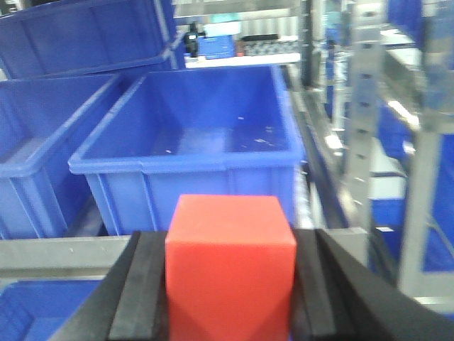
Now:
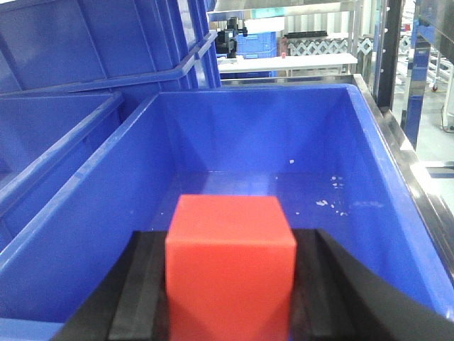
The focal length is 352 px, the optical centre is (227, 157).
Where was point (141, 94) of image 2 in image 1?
[134, 74]
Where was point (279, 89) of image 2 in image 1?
[229, 68]
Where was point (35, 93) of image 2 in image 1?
[54, 76]
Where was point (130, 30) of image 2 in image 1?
[126, 30]
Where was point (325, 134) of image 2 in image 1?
[261, 98]
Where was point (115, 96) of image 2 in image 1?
[117, 76]
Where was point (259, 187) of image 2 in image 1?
[219, 135]
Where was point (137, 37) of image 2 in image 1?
[131, 34]
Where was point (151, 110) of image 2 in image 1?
[143, 83]
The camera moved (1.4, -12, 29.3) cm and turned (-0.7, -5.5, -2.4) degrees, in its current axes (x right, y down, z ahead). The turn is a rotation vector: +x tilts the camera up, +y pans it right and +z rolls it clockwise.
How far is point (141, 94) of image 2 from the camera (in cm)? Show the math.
In image 1: (134, 74)
Lens distortion: small
Without the rotation = (134, 74) rotated by (0.7, 5.5, 2.4) degrees = (173, 68)
Shift in x = 173 - 141 = 32 px
Pixels from centre = 173 - 227 = -54 px
Depth = (focal length * move right - pixels from centre * move ahead) / shift = (352 * 1.4 - (-54) * 29.3) / 32 = (492.8 - (-1582.2)) / 32 = 2075 / 32 = 64.8 cm
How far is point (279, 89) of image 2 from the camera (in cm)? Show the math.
In image 1: (229, 68)
Lens distortion: small
Without the rotation = (229, 68) rotated by (0.7, 5.5, 2.4) degrees = (267, 64)
Shift in y = 64 - 89 = -25 px
Pixels from centre = 64 - 157 = -93 px
Depth = (focal length * move down - pixels from centre * move ahead) / shift = (352 * (-12) - (-93) * 29.3) / (-25) = (-4224 - (-2724.9)) / (-25) = -1499.1 / (-25) = 60.0 cm
